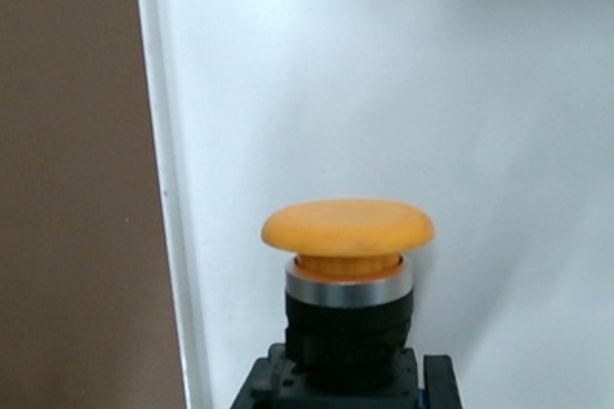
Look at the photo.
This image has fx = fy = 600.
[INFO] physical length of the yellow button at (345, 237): 0.040 m
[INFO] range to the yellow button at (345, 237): 0.135 m
